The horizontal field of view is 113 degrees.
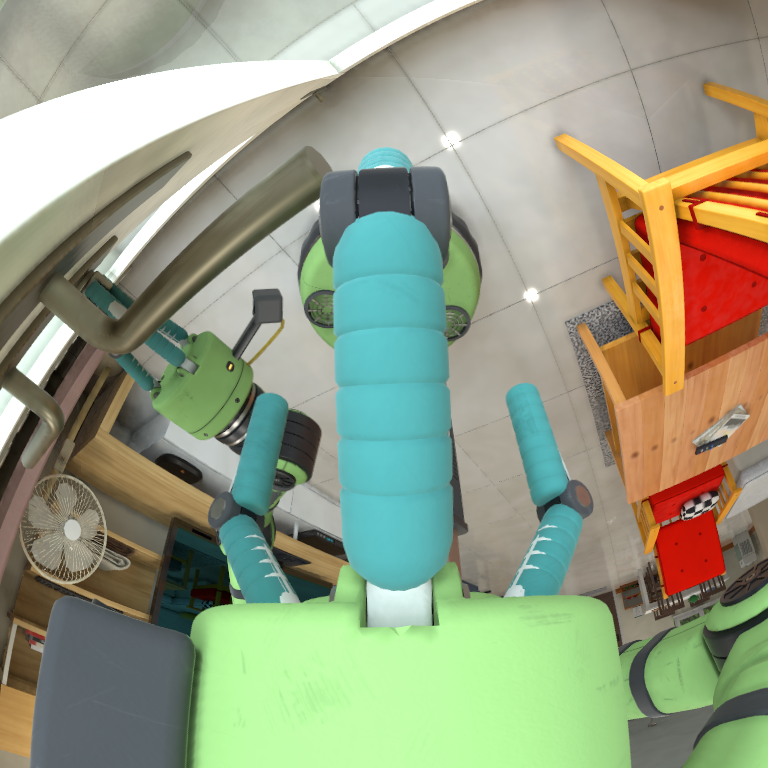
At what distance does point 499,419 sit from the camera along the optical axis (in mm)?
1900

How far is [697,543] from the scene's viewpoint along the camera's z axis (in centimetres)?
201.4

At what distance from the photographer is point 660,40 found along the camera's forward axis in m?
0.621

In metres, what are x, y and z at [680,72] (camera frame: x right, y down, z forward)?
(0.920, -0.967, 0.679)

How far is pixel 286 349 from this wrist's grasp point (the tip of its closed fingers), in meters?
1.482

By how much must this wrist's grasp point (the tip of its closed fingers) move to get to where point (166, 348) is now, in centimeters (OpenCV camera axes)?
(-16.7, -1.2, 13.0)

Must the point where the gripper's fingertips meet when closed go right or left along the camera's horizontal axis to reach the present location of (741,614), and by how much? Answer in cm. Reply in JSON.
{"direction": "right", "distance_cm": 19.5}

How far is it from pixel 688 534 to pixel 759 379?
1.692 meters

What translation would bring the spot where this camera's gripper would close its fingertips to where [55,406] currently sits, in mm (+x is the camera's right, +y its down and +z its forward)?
(-213, 29, 56)

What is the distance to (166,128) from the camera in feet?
0.437

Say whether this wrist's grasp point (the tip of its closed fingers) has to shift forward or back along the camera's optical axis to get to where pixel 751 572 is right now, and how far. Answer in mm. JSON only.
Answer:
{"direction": "forward", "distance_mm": 23}

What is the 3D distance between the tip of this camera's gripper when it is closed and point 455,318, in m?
1.044

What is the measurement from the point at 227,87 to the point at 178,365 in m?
0.209

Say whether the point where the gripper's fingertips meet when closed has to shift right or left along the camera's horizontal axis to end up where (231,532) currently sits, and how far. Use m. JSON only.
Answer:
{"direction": "left", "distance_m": 0.051}

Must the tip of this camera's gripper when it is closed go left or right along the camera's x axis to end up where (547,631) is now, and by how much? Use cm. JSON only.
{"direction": "right", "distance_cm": 1.6}

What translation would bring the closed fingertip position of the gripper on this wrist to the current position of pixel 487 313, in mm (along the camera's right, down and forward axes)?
(387, -251, 1291)

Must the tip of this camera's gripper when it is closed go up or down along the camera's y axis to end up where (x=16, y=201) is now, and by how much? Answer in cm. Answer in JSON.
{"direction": "up", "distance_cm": 3.6}

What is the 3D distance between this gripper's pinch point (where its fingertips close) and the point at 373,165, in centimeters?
6.8

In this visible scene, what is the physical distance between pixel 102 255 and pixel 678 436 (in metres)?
1.777

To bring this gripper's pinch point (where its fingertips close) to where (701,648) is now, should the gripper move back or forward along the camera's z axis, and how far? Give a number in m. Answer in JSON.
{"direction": "forward", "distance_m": 0.020}
